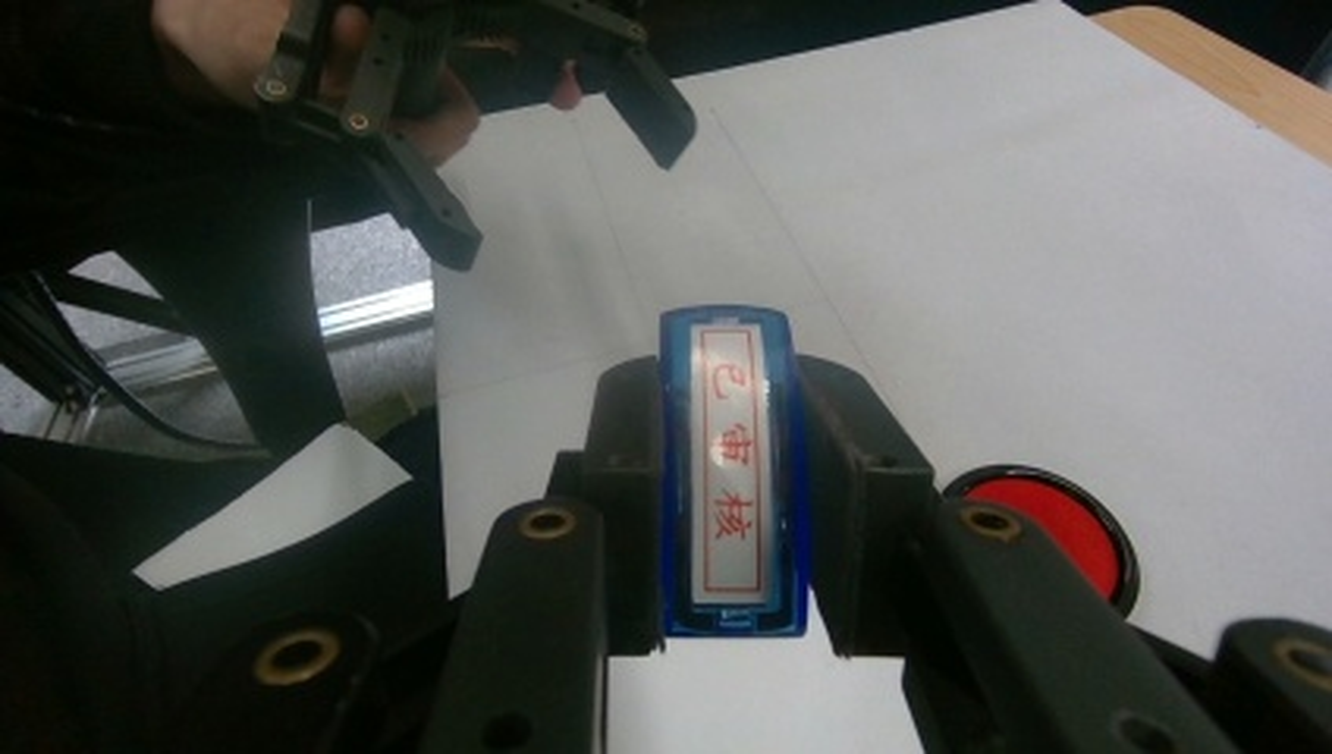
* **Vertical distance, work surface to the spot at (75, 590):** 3.3cm.
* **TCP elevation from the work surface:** 15.9cm.
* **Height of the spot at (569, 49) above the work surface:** 14.0cm.
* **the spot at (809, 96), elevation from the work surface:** 0.0cm.
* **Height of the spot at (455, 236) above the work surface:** 13.3cm.
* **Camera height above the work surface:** 25.1cm.
